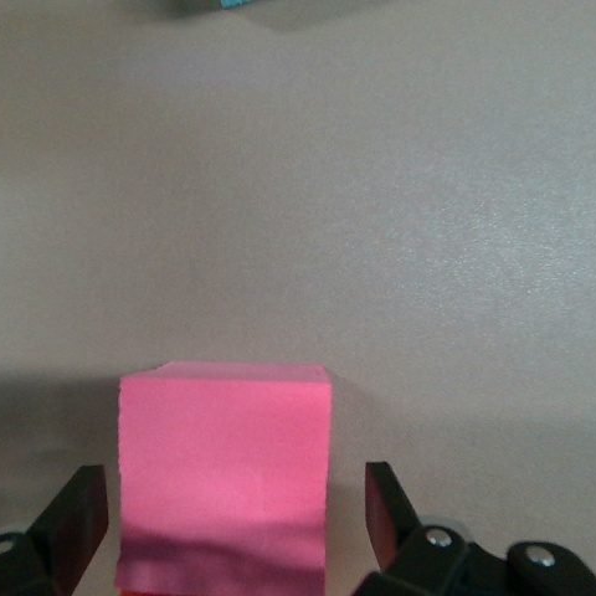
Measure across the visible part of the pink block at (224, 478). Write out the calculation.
Real span ≈ 5.6 cm
Endpoints: (122, 477), (326, 480)
Span in pixels = √((326 − 122)² + (480 − 477)²) = 204 px
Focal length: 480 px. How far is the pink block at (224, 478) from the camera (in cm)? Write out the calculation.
Depth = focal length × real span ÷ span in pixels = 480 × 5.6 ÷ 204 = 13.2 cm
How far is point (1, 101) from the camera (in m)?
0.203
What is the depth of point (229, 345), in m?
0.193
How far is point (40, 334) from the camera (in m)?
0.197
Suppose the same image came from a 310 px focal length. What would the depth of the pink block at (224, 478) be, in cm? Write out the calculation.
Depth = focal length × real span ÷ span in pixels = 310 × 5.6 ÷ 204 = 8.5 cm
